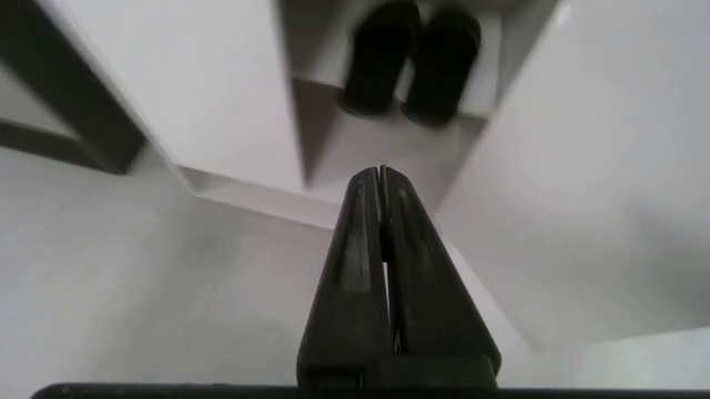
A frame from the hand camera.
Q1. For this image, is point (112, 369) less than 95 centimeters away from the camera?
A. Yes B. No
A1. A

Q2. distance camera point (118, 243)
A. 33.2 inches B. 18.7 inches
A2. A

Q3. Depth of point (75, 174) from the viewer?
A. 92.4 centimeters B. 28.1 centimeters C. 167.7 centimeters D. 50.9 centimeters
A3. A

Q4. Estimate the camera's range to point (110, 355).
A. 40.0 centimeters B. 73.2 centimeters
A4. B

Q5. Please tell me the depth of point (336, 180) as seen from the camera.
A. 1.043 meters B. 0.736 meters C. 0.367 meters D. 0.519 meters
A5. B

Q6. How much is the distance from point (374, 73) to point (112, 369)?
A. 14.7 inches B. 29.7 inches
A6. B

